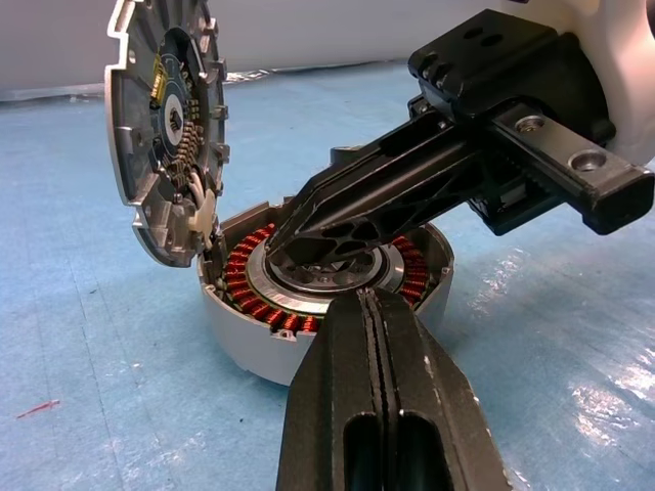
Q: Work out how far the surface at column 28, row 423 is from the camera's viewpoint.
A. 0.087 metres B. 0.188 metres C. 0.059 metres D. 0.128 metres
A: D
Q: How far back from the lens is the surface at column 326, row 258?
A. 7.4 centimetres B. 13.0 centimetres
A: B
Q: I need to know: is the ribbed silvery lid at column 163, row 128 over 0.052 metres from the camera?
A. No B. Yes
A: B
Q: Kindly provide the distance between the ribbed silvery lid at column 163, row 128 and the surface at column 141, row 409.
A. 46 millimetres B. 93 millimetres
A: B
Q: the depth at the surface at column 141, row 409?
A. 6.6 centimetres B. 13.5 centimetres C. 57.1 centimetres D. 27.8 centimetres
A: B
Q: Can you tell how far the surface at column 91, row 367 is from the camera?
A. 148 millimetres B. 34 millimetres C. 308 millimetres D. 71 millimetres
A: A
